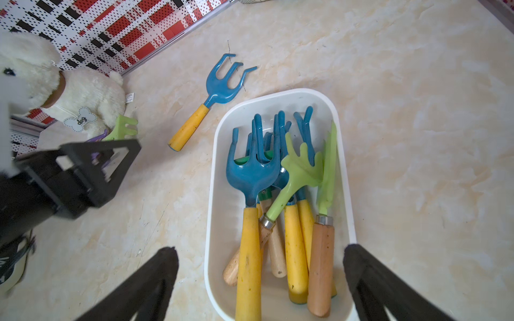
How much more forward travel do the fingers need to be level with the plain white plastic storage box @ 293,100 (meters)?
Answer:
Approx. 0.186 meters.
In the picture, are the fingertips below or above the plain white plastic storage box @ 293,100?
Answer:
Below.
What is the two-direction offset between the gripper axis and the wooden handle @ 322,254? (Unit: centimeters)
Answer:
Right by 6.5 centimeters / down by 7.9 centimeters.
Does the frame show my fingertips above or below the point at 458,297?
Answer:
Above.
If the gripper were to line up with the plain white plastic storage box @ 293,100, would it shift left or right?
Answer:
Right.
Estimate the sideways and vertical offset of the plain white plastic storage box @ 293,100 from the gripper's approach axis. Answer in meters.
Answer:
Right by 0.044 meters / up by 0.044 meters.
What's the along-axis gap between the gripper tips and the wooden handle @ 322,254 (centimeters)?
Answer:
Approx. 6.3 centimeters.
